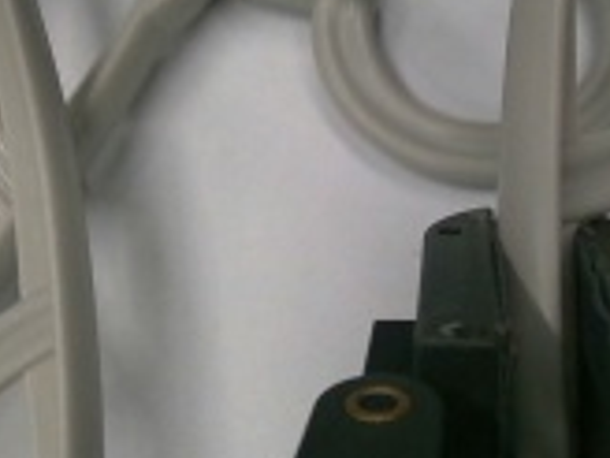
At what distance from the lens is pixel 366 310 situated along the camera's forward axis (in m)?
0.138

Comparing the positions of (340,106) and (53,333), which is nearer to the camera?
(53,333)

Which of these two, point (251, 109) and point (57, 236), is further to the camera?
point (251, 109)

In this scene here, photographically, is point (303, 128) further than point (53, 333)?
Yes

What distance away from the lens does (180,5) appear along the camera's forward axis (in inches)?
6.17

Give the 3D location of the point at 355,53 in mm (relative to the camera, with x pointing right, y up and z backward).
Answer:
(10, 32, -149)

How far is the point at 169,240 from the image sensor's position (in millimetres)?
149

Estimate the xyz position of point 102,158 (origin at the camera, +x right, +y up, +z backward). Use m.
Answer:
(-0.036, 0.013, -0.157)

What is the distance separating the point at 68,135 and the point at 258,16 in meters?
0.044

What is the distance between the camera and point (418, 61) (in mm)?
153

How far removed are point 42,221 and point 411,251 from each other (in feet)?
0.195

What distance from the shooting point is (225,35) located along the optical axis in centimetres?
16.3

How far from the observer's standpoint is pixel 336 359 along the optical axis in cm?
13.6

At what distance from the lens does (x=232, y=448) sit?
133 millimetres

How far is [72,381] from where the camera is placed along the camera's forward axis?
0.115m

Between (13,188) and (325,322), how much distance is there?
0.181 feet

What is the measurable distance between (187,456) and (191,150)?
5.4 centimetres

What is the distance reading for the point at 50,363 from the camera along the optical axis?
4.78 inches

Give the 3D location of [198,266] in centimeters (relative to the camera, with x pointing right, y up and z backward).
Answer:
(-1.7, -0.6, -14.6)

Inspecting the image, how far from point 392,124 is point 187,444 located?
0.064 metres

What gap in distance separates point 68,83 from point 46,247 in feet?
0.137
